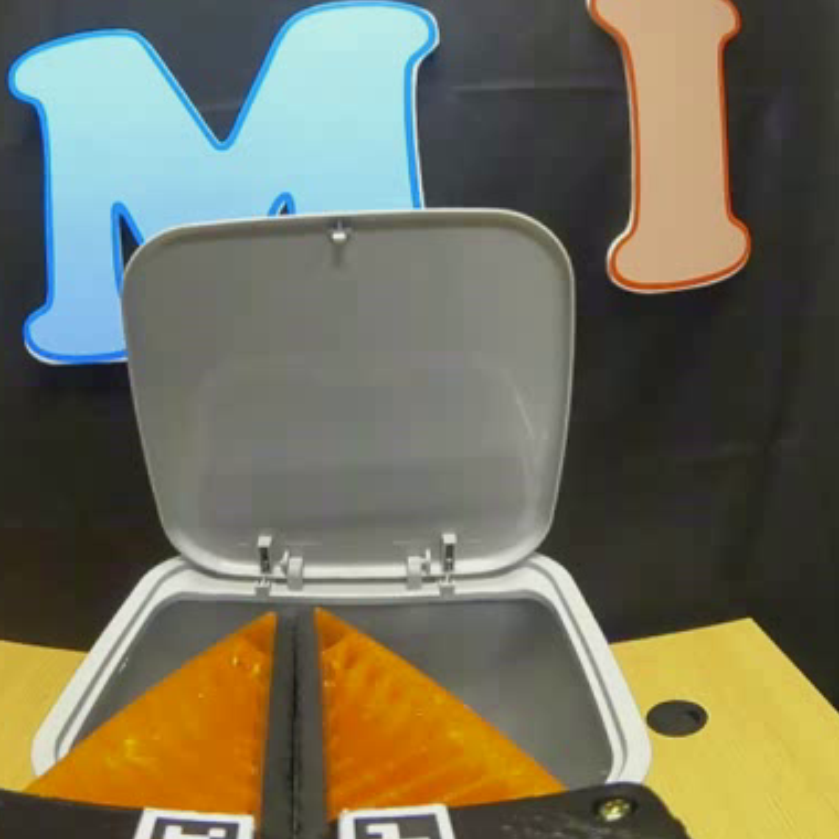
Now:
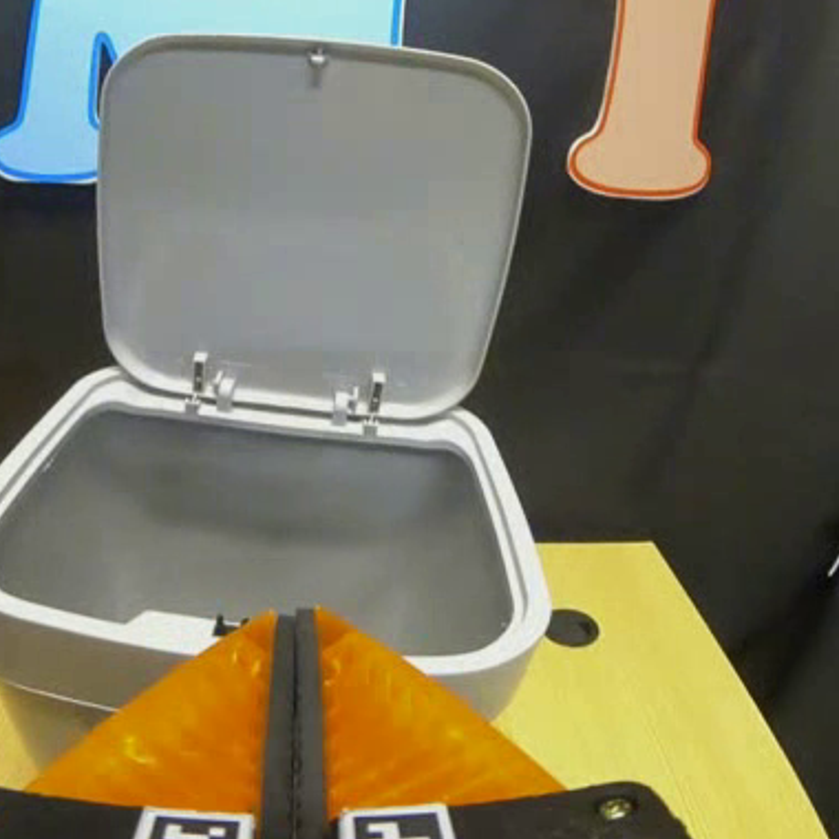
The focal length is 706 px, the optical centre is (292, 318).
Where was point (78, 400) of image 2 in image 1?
[148, 593]
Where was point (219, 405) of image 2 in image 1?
[290, 583]
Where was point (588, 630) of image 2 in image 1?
[695, 717]
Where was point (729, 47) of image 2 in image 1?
[745, 111]
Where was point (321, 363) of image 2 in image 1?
[389, 528]
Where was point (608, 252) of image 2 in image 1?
[664, 346]
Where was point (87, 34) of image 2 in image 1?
[103, 206]
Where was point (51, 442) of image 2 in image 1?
[128, 636]
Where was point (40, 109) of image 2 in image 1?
[68, 288]
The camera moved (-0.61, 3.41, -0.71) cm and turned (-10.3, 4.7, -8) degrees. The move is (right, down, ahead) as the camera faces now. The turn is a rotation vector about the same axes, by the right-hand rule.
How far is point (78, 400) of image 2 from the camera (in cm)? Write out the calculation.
Same point in image 1: (148, 593)
Lens distortion: too large to triangulate
Depth ≈ 32.4 cm
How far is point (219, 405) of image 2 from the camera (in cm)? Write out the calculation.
Same point in image 1: (290, 583)
Lens distortion: too large to triangulate
Depth ≈ 34.9 cm
